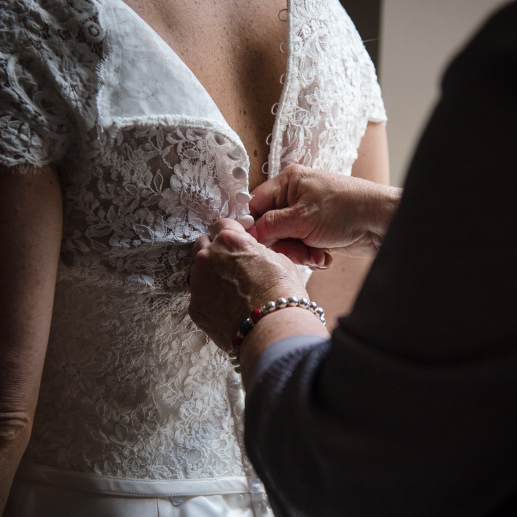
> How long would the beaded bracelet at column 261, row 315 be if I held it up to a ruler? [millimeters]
Roughly 65 mm.
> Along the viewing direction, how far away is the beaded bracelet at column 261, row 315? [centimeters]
Roughly 54.1 cm.
